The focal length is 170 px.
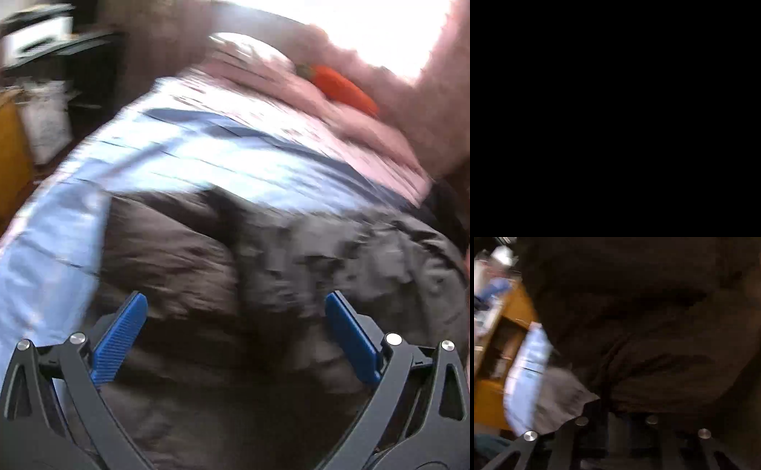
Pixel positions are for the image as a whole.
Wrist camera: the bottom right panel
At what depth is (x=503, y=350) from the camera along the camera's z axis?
1.263 metres

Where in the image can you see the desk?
(488, 399)

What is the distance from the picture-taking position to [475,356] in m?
1.007

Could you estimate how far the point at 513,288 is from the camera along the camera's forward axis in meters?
1.112

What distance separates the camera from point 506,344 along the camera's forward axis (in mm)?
1274

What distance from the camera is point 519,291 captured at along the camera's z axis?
1158 millimetres
